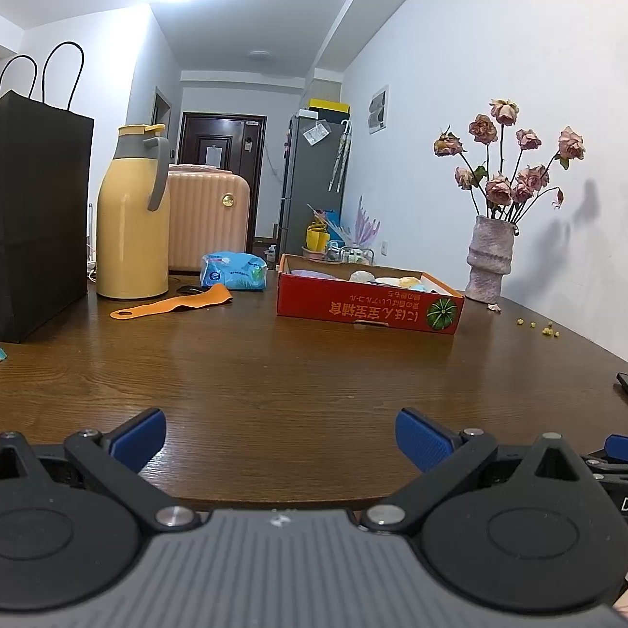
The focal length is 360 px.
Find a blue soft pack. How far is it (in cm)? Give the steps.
Location: (233, 272)
Edge pixels: (201, 268), (266, 273)
Span in the image = sqrt((266 - 201)^2 + (273 - 268)^2) = 65 px
Real span: about 13.1 cm
Depth = focal length * real span / span in the image = 360 * 13.1 / 65 = 72.6 cm
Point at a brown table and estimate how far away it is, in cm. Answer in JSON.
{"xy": [284, 377], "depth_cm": 39.5}
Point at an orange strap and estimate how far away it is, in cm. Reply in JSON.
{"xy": [171, 304], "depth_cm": 58.6}
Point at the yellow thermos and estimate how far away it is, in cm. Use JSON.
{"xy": [134, 215], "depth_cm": 54.8}
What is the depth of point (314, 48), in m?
3.06
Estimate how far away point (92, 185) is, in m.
2.56
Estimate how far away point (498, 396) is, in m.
0.39
